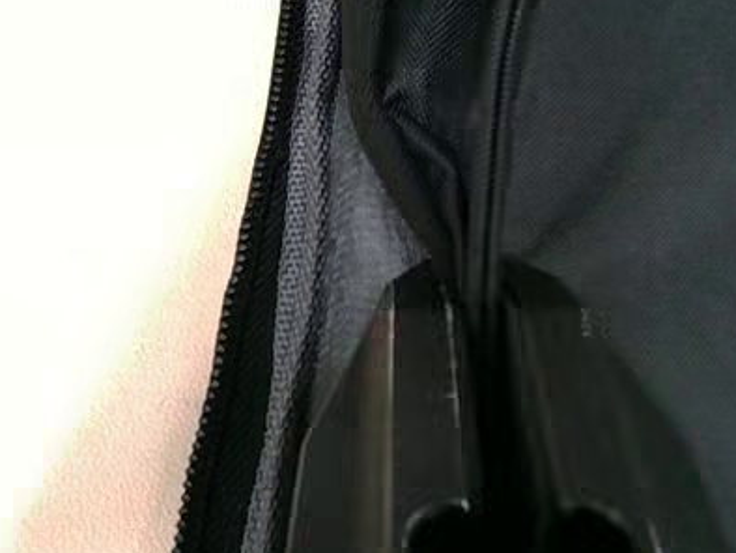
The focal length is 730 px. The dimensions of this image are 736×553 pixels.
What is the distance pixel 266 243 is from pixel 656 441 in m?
0.05

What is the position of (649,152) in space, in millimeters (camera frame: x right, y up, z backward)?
(48, 21, -123)

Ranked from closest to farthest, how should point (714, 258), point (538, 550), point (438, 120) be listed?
1. point (538, 550)
2. point (438, 120)
3. point (714, 258)

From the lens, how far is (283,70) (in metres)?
0.10

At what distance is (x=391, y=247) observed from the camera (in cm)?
9.7

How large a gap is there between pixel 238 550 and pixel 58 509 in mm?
29

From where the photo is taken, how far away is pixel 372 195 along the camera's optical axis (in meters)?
0.10

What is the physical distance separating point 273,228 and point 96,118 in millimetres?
40

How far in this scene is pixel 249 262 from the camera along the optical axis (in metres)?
0.10

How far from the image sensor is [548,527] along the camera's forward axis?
0.06 meters

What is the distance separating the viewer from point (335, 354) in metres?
0.10

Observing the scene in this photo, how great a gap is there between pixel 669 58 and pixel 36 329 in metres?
0.12

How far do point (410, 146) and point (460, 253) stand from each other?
0.059 feet

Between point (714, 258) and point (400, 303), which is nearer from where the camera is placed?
point (400, 303)

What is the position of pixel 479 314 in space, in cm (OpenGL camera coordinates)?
(1.2, -0.4, -7.8)

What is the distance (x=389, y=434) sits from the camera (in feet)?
0.21

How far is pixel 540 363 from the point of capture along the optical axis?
0.226 ft

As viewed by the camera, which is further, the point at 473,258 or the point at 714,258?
the point at 714,258

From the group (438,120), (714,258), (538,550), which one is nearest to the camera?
(538,550)

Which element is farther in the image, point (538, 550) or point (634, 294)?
point (634, 294)

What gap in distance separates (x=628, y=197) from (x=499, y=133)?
1.61 inches

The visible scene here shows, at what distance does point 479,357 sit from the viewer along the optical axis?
3.03 inches

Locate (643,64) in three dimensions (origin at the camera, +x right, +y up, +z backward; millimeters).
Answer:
(50, 38, -127)
